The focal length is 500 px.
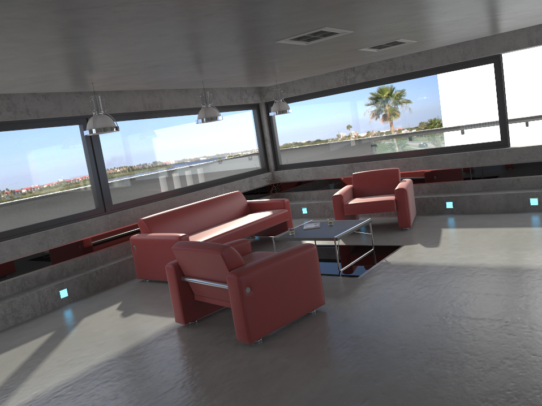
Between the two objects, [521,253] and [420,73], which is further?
[420,73]

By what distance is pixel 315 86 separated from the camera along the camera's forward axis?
9.85 meters

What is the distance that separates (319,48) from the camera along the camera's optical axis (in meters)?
5.66

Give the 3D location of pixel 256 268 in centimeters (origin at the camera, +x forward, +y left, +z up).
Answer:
(436, 13, -57)

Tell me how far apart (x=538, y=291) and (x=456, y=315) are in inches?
35.2

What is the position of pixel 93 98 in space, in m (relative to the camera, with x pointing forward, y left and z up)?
(5.55, 1.97, 1.17)

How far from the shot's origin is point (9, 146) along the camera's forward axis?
21.3 feet

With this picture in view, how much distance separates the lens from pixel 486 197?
8.05 meters

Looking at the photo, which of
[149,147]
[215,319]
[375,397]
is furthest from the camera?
[149,147]

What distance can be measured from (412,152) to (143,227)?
499 centimetres

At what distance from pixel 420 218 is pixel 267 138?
3.87 metres

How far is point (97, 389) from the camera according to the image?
397 centimetres

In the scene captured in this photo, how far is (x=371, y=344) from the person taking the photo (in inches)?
159

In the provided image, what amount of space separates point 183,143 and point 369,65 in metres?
3.66

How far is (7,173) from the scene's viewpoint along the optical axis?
648 centimetres

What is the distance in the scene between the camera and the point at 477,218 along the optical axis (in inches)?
307

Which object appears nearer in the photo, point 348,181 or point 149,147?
point 149,147

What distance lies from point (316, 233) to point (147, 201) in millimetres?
3154

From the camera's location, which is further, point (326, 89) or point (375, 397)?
point (326, 89)

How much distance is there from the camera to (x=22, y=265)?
21.1 ft

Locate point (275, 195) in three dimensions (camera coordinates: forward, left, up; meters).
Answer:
(10.93, -0.09, 0.15)

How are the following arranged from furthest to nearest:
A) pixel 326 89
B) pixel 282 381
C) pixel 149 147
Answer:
pixel 326 89 → pixel 149 147 → pixel 282 381

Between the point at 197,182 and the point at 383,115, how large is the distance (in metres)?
3.68
